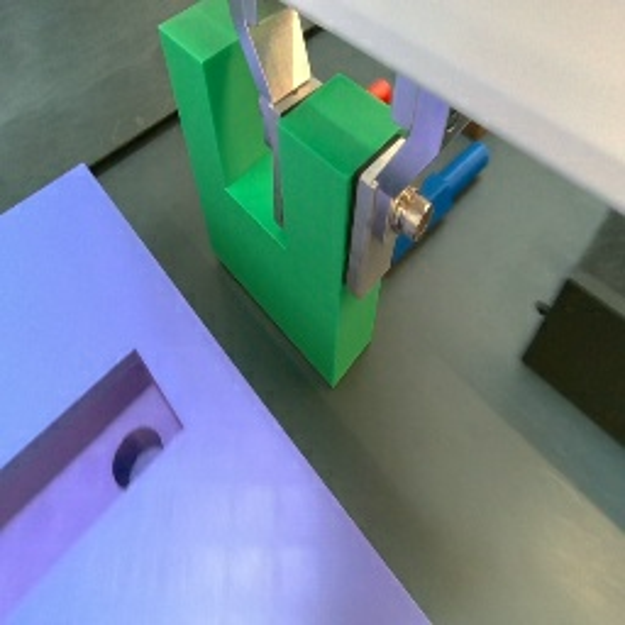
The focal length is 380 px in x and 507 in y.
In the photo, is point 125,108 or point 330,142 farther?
point 125,108

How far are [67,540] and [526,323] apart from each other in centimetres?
22.0

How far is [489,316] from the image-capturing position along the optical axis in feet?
0.676

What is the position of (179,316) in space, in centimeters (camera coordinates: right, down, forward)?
(-4.8, 0.0, 14.7)

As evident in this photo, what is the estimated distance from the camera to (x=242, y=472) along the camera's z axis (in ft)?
0.387

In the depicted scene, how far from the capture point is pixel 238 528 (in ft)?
0.362

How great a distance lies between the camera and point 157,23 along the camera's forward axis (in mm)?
290

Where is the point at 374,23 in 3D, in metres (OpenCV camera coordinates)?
(0.013, -0.042, 0.073)

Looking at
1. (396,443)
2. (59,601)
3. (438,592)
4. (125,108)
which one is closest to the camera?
(59,601)

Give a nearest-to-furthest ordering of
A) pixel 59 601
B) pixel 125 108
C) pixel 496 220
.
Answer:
pixel 59 601, pixel 496 220, pixel 125 108

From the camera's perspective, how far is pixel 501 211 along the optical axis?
9.57 inches

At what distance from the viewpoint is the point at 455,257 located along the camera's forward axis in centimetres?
22.6

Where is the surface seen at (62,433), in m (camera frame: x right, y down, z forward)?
(-0.086, 0.031, 0.134)

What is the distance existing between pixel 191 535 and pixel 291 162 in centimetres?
9.4

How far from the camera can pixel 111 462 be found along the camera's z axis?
143 millimetres

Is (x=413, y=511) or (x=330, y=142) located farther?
(x=413, y=511)

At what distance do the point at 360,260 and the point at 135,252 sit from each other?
98 mm

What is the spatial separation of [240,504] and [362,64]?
12.27 inches

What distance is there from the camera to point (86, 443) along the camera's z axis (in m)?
0.145

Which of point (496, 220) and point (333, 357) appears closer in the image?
point (333, 357)

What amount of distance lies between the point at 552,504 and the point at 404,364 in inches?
3.01

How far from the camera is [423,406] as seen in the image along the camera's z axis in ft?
0.602

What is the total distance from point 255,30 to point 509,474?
16.6 centimetres
